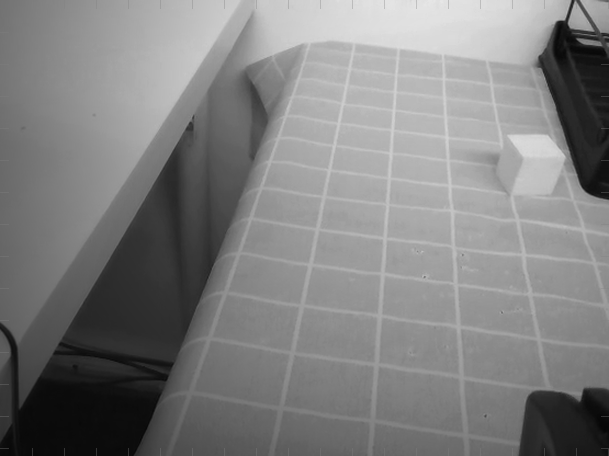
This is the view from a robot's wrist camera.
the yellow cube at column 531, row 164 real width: 53 millimetres
